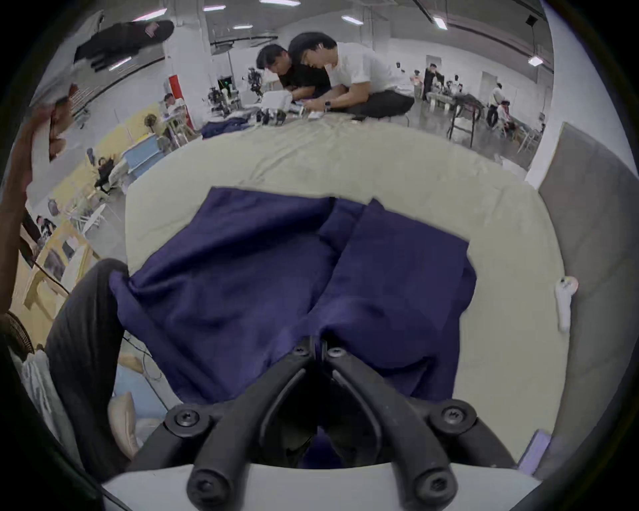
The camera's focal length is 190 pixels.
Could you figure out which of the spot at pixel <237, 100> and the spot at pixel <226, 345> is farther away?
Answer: the spot at pixel <237, 100>
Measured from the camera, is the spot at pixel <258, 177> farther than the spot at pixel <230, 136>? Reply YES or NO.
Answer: NO
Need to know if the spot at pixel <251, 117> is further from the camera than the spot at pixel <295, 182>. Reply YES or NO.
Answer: YES
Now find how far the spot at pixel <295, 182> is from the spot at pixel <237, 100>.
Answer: about 4150 millimetres
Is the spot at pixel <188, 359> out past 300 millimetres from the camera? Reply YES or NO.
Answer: NO
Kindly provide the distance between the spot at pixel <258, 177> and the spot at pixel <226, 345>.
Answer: about 406 millimetres
